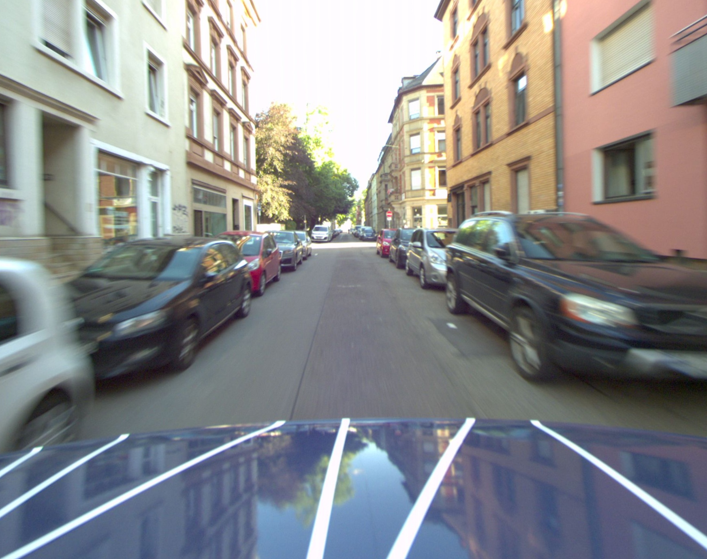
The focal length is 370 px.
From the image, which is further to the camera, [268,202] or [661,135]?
[268,202]

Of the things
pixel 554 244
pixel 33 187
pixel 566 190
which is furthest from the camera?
pixel 566 190

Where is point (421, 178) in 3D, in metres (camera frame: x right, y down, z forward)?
(6.74, -10.01, 35.57)

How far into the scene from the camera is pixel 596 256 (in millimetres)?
5019

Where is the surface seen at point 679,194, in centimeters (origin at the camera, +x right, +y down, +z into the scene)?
(604, -159, 680)

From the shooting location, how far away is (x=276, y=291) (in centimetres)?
1018

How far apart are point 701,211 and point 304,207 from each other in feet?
120

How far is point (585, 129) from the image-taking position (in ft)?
30.2

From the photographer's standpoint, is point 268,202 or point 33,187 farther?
point 268,202

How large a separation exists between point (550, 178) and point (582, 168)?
164cm

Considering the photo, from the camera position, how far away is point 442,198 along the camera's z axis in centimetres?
3507

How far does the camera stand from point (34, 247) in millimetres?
6583

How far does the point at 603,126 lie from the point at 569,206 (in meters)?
2.31

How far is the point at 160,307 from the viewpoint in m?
4.11

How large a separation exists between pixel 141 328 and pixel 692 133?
9060 mm

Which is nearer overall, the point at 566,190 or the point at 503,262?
the point at 503,262

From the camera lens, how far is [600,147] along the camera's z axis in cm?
870

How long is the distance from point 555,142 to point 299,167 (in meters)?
41.2

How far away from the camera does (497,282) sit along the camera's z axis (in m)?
4.52

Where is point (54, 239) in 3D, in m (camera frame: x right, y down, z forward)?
(-6.51, -0.89, 7.87)

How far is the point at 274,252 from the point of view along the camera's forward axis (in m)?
10.8

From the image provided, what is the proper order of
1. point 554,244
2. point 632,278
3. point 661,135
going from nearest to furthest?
point 632,278 → point 554,244 → point 661,135

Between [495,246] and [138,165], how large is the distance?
9.62 m
